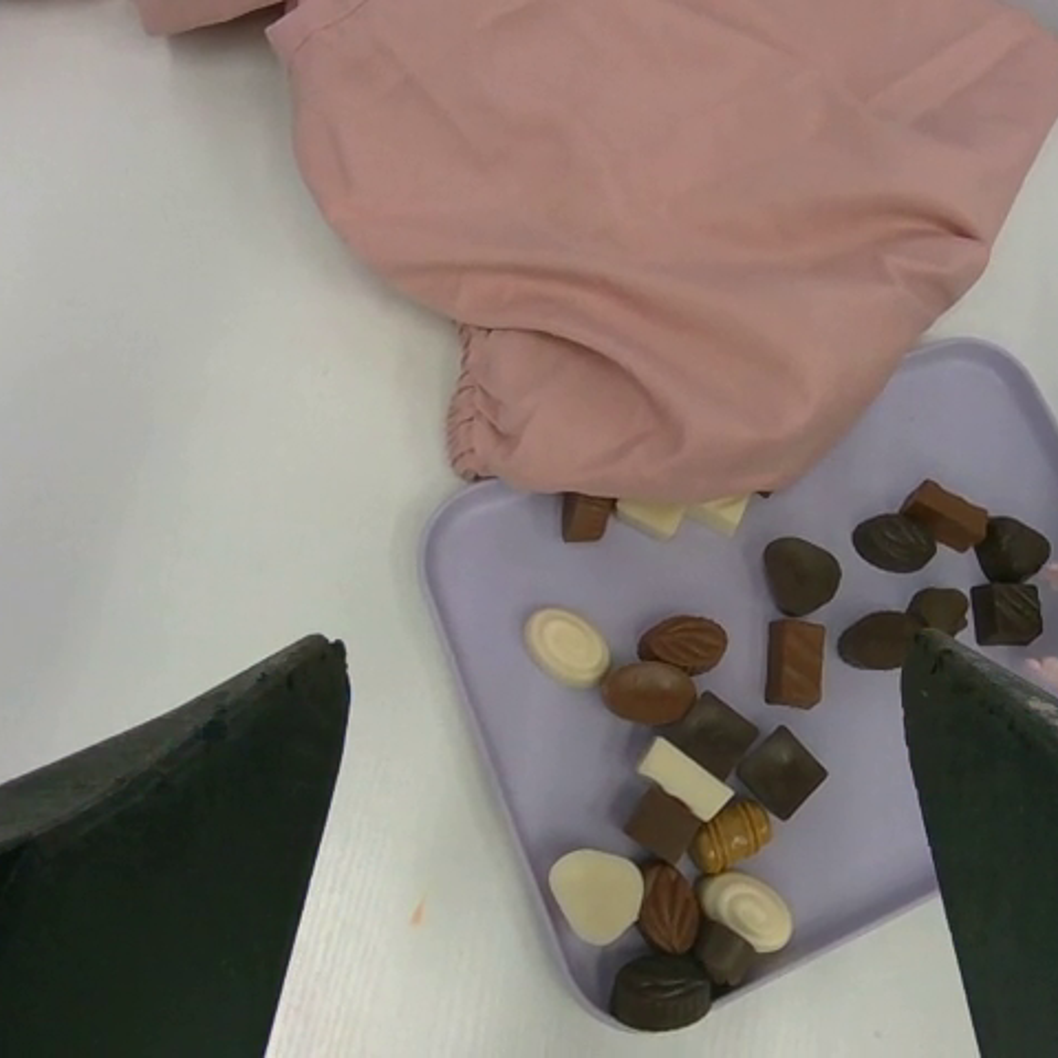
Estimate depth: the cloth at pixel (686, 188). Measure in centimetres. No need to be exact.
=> about 42 cm
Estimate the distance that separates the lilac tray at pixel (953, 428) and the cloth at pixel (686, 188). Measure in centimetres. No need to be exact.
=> about 17 cm
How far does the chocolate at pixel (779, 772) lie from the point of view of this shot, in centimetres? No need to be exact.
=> about 37 cm
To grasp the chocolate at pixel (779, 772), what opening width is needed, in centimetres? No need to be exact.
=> about 3 cm
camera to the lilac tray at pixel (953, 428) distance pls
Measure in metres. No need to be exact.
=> about 0.46 m
